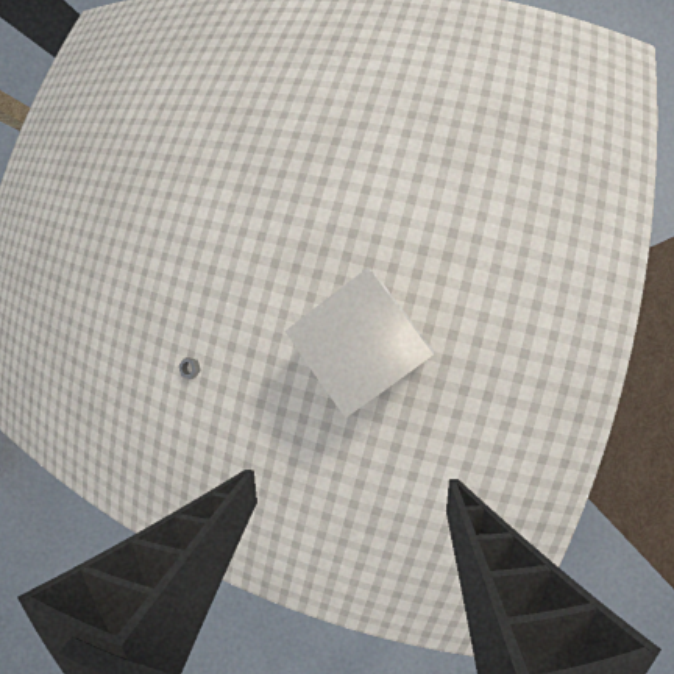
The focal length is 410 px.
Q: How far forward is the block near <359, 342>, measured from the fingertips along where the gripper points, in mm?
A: approximately 120 millimetres
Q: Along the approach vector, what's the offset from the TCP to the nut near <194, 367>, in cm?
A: approximately 18.7 centimetres
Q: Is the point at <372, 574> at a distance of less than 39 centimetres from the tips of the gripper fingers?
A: yes
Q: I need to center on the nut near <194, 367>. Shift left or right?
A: left
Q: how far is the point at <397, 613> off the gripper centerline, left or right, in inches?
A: 0.8 inches to the right
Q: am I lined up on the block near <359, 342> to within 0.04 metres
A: yes
